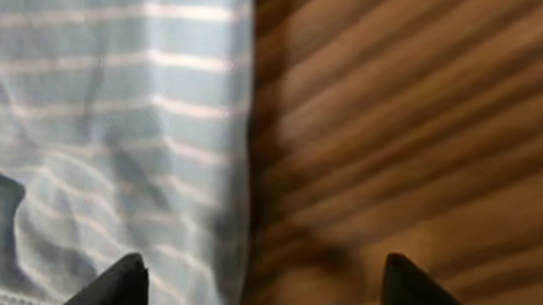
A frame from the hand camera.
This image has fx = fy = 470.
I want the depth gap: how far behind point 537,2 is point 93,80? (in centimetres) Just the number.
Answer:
2.6
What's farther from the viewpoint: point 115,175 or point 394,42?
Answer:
point 115,175
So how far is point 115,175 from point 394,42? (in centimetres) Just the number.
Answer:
7.3
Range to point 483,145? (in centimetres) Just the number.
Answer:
9.5
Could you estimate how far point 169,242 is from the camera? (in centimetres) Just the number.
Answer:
11.9
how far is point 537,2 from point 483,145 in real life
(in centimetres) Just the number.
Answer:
2.9
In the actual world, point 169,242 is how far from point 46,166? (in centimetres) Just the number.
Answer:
4.0
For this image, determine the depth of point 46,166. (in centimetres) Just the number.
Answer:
12.5
